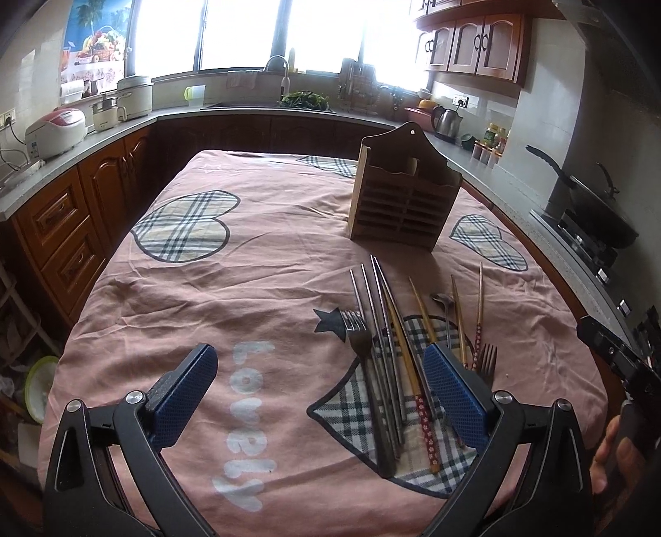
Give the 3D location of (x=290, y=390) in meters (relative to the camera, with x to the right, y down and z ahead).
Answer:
(-0.023, 0.100, 0.197)

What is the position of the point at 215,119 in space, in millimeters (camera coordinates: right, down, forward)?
(-579, -857, 1172)

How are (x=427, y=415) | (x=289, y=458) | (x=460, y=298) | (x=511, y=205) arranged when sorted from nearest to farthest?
(x=289, y=458) < (x=427, y=415) < (x=460, y=298) < (x=511, y=205)

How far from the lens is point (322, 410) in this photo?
0.19 m

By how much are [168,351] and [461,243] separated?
0.49 metres

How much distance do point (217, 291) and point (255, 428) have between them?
151 mm

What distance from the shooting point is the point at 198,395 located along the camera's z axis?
0.09 meters

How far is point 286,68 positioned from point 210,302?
180.9cm

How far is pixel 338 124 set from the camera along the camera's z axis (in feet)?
4.18

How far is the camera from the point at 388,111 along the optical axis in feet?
5.08

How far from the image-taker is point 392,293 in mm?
301

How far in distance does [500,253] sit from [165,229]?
60.5cm

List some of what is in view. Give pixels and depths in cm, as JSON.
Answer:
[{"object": "cloth-covered bench", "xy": [206, 298], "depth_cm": 25.3}]

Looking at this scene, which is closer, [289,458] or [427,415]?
[289,458]

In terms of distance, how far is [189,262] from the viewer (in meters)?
0.29

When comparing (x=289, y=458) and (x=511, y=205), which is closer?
(x=289, y=458)

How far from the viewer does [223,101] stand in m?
1.52

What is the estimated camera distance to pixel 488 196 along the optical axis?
62.6 centimetres
